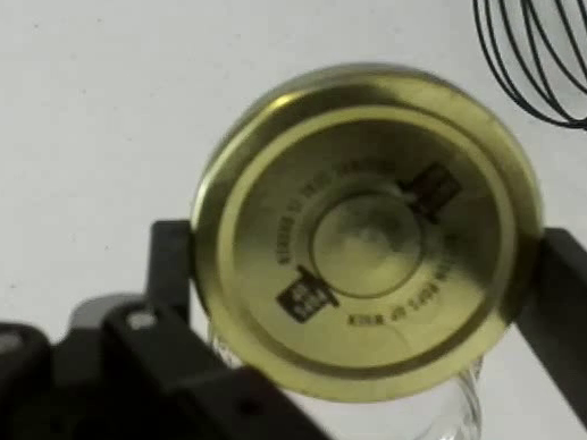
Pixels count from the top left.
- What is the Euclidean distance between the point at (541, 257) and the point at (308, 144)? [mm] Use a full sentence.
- The actual distance between the point at (541, 257) and the point at (308, 144) is close to 49 mm.
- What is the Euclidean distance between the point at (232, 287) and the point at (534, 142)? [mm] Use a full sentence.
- The actual distance between the point at (232, 287) and the point at (534, 142) is close to 249 mm.
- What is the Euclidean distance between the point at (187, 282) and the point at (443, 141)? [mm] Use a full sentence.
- The actual distance between the point at (187, 282) and the point at (443, 141) is close to 55 mm.
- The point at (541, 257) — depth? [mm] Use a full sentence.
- The z-distance from the camera to the point at (541, 257) is 162 mm.
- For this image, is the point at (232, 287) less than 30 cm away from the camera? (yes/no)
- yes
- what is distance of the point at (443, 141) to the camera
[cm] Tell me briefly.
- The depth of the point at (443, 141) is 15.5 cm.
